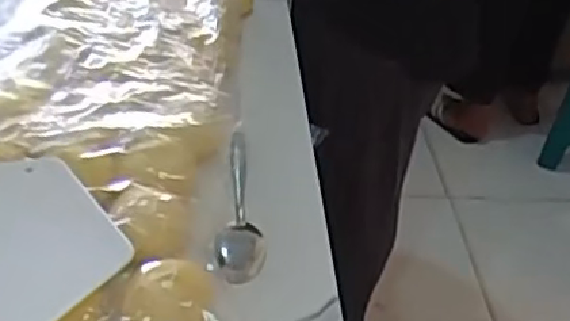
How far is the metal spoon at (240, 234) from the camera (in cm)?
71.4
